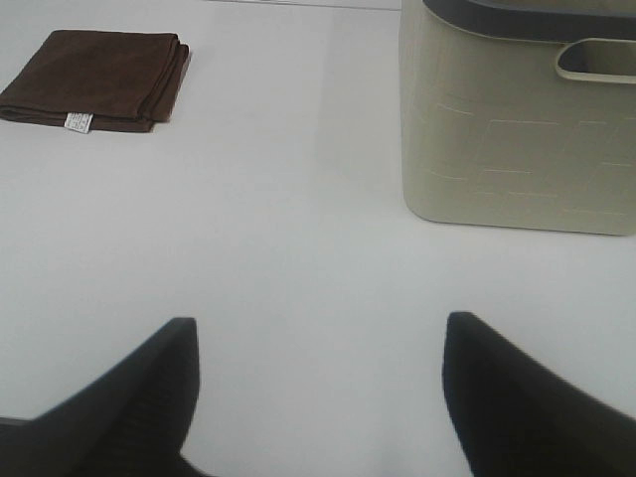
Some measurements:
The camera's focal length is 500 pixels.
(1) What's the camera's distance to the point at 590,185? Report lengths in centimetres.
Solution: 38.8
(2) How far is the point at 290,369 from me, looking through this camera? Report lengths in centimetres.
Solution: 36.6
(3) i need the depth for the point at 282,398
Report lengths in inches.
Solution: 13.9
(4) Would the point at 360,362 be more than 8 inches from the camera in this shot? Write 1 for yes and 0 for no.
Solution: 1
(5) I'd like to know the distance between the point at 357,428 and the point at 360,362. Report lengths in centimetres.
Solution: 4.7
